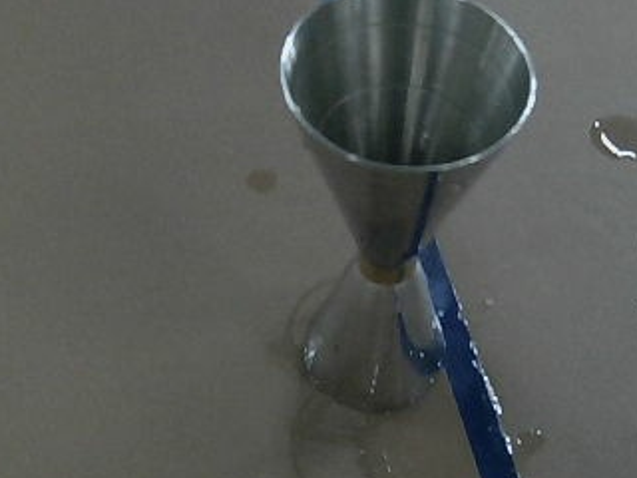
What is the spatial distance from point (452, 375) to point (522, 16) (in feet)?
0.457

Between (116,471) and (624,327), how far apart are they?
0.172 metres

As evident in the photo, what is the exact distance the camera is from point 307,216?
1.036 feet

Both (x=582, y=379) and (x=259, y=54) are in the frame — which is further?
(x=259, y=54)

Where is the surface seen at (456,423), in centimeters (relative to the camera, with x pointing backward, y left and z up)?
(-29.5, -4.5, -6.0)

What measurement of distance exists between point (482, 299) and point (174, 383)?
10.4 centimetres

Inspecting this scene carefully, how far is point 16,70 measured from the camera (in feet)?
1.081

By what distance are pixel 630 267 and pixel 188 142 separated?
0.158 meters

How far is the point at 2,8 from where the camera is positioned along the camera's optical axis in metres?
0.336

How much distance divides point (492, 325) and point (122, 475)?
0.417ft

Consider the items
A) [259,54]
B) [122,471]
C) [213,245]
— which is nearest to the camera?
[122,471]

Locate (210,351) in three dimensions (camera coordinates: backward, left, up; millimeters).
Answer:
(-301, 34, -36)

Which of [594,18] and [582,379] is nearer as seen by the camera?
[582,379]

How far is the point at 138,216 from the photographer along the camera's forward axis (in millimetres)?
315

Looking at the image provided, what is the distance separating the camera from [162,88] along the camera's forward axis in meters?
0.329

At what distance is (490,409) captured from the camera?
29.7 centimetres

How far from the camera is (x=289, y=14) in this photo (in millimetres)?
341

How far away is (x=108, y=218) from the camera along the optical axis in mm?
314

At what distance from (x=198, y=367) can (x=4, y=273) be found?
68 mm

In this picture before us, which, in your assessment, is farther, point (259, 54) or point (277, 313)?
point (259, 54)

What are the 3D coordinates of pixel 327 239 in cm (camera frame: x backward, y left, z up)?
(-31.3, -0.3, 0.0)

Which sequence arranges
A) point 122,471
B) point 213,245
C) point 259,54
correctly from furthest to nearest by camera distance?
point 259,54, point 213,245, point 122,471

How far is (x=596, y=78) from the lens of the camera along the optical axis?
337 millimetres
